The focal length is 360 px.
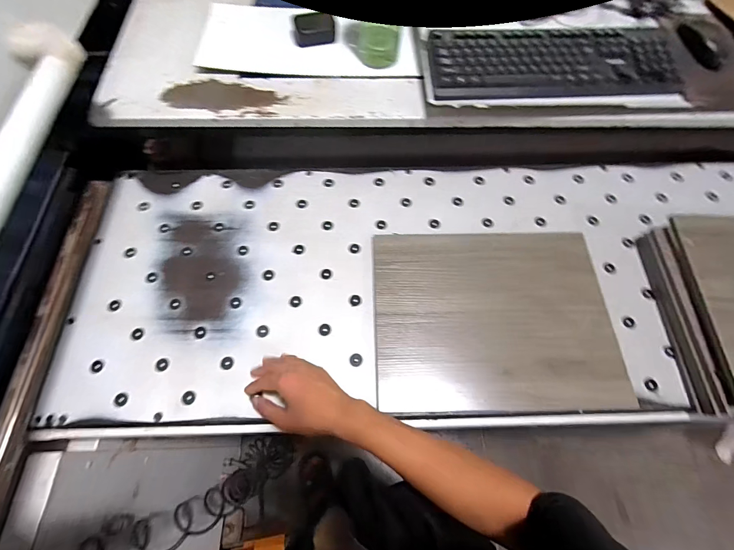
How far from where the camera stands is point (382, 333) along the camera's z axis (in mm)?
565

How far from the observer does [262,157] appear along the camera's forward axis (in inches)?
42.97

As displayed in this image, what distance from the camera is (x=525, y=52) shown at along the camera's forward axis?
59.3 centimetres

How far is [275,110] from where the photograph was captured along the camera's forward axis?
607 mm

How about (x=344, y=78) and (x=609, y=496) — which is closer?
(x=344, y=78)

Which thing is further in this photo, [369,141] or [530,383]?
[369,141]

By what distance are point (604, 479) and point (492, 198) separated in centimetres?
123.3

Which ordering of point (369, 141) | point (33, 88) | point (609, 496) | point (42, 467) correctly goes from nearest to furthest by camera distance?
point (33, 88) → point (42, 467) → point (369, 141) → point (609, 496)

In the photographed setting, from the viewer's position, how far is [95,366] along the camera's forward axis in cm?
54.7

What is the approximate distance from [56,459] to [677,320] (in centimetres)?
98.1

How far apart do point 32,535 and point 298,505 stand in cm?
87.4

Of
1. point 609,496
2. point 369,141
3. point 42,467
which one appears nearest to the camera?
point 42,467

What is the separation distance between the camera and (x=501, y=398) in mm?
539

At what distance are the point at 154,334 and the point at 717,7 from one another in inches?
45.50

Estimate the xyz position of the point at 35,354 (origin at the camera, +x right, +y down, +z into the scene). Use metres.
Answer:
(-0.535, 0.128, 0.575)

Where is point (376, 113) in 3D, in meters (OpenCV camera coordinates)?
(0.017, -0.275, 0.610)

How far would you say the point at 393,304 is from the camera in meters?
0.583

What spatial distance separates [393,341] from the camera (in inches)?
22.00

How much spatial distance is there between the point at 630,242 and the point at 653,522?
1.189 meters

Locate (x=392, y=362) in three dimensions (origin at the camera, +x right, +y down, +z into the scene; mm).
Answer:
(39, 135, 549)

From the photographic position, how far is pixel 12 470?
52.4 centimetres

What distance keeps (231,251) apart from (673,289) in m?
0.736

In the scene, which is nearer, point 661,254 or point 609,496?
point 661,254
